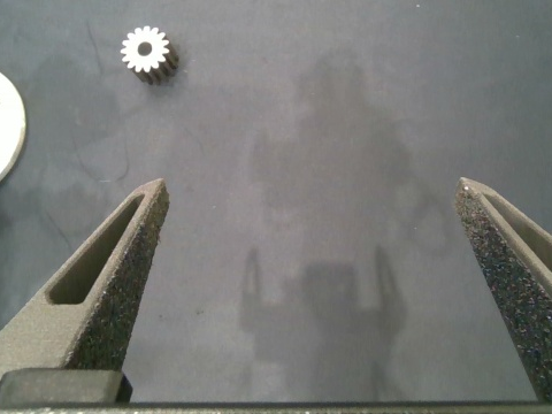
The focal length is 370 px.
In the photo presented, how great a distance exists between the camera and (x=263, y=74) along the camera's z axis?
1.087 feet

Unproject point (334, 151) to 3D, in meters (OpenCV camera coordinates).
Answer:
(0.049, -0.047, 0.317)

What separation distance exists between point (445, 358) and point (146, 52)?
353 mm

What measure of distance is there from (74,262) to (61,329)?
0.019m

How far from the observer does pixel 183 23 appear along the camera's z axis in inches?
13.60

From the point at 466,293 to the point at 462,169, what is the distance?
0.100 meters

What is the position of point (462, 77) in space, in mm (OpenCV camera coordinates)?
(159, -110, 315)

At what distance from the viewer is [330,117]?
12.62 inches

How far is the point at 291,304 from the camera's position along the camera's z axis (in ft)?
0.995

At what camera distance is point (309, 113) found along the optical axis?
32.3 centimetres

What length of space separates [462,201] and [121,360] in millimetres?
111

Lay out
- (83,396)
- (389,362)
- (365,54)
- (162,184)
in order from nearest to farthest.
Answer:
(83,396) < (162,184) < (389,362) < (365,54)

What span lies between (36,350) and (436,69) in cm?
34.0

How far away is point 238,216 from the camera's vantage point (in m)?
0.317

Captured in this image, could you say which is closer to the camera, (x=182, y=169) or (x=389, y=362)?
(x=389, y=362)

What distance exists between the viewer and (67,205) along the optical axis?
0.332 meters

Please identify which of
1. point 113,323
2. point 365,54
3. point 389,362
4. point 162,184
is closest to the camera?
point 113,323

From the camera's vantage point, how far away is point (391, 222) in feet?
0.999

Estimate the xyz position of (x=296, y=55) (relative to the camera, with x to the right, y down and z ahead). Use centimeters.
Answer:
(1.8, -13.4, 33.1)

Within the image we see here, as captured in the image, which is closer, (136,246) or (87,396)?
(87,396)

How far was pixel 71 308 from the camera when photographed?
0.249ft

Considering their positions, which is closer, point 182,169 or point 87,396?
point 87,396

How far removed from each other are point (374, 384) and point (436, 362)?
2.01 inches
